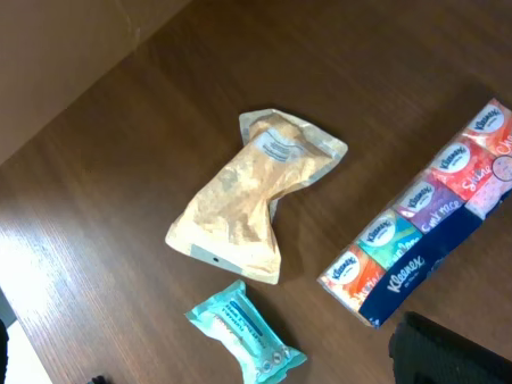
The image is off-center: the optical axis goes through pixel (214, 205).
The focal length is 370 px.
<question>Please determine the vector pointing from the gripper's fingertips to the tan pouch, with components in millimetres along the camera axes (x right, y down, z forward).</question>
<answer>(10, -1, 352)</answer>
<question>what's the x/y/z offset of the teal packet from the fingertips in millimetres? camera axes: x right, y down, z forward</question>
<answer>(16, 90, 313)</answer>
